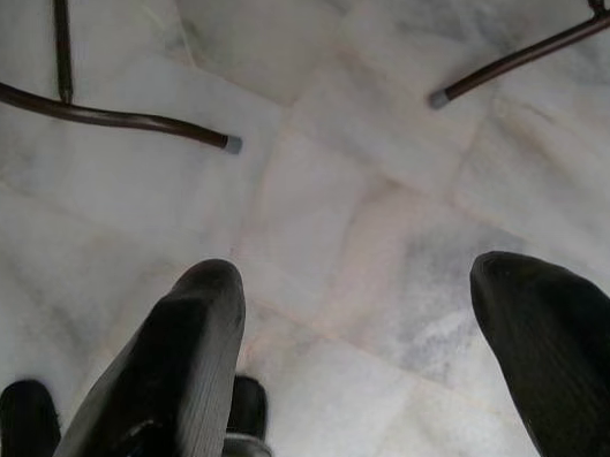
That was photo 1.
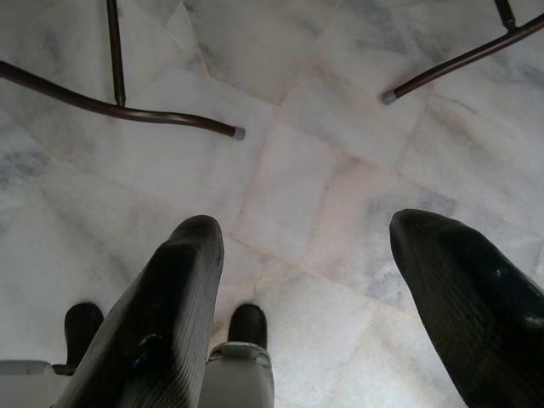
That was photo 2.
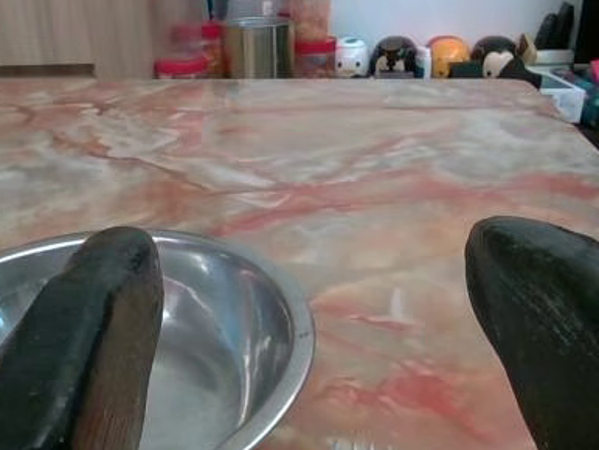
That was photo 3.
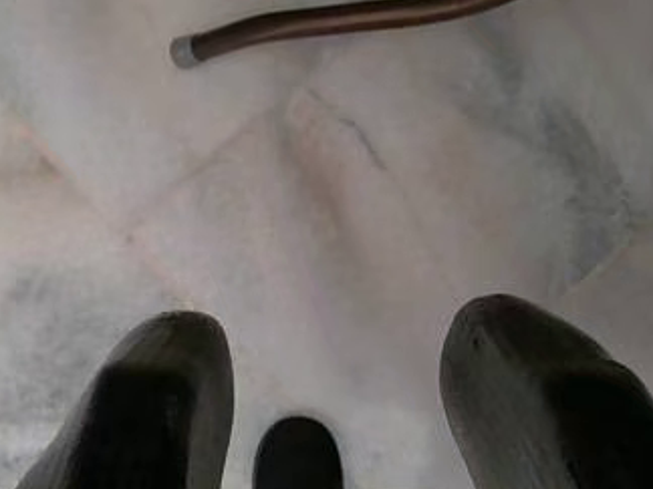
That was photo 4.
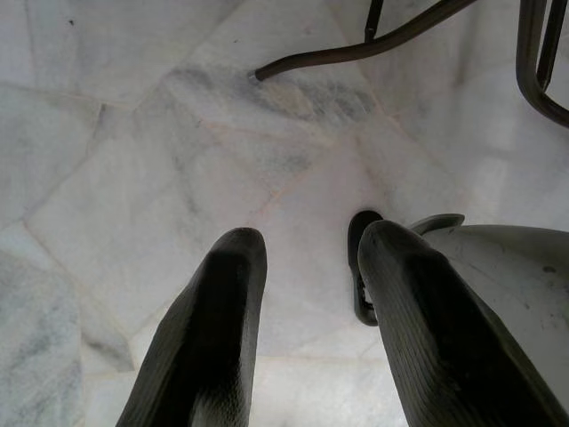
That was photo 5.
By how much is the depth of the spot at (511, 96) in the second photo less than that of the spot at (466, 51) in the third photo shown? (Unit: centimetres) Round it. 65
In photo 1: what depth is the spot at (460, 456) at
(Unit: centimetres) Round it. 64
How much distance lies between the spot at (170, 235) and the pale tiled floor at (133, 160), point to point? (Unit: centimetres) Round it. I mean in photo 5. 17
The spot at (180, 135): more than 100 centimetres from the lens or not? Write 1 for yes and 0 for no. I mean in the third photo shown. 0
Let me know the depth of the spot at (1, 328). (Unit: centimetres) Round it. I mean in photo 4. 66
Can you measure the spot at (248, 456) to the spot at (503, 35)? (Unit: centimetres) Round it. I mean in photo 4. 44
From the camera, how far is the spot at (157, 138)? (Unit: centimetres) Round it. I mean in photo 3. 62
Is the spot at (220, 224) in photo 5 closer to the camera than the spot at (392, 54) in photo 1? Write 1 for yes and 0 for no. 1
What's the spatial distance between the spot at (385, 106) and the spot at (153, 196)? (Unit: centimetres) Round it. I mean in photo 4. 22
